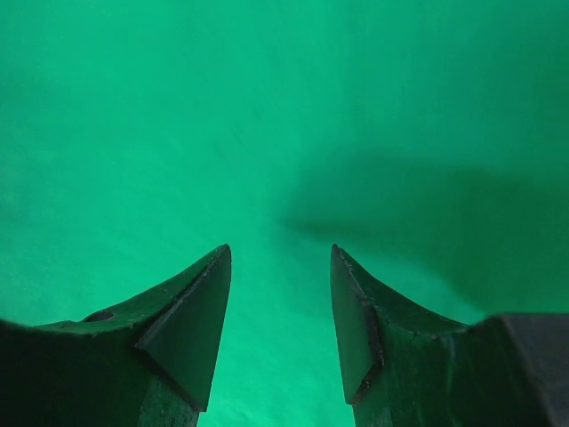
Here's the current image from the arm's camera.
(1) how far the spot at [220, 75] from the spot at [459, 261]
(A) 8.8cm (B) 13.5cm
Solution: B
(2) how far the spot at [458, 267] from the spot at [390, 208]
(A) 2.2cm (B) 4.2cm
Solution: B
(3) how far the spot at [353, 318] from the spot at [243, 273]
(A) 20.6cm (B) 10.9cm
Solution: B
